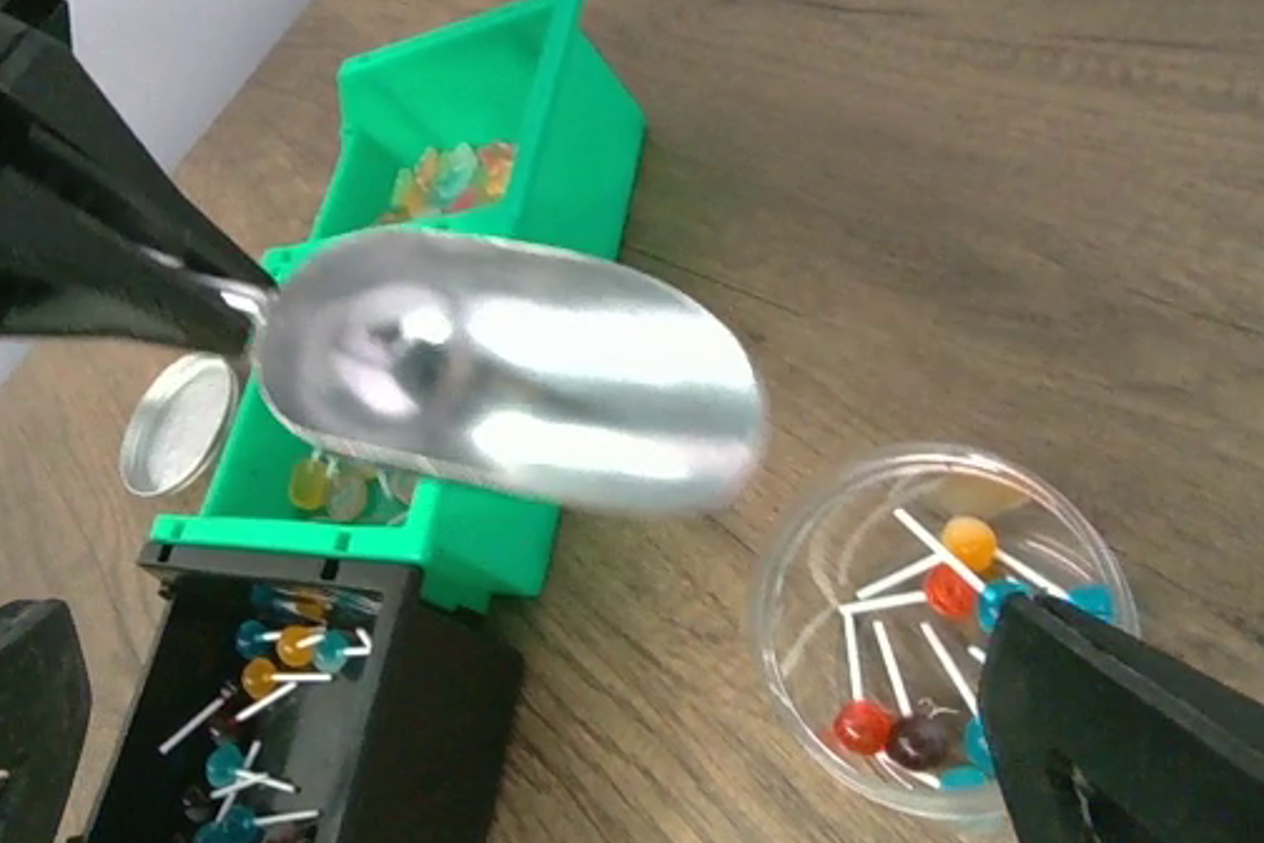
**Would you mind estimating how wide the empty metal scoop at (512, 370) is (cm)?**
Roughly 5.8 cm.

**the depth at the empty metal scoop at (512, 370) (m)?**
Roughly 0.222 m.

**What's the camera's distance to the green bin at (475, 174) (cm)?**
Roughly 48.8 cm.

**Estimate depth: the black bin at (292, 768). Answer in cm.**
Roughly 38.1 cm.

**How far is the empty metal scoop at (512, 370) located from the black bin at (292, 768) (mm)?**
Roughly 246 mm.

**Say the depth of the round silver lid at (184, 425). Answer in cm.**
Roughly 54.3 cm.

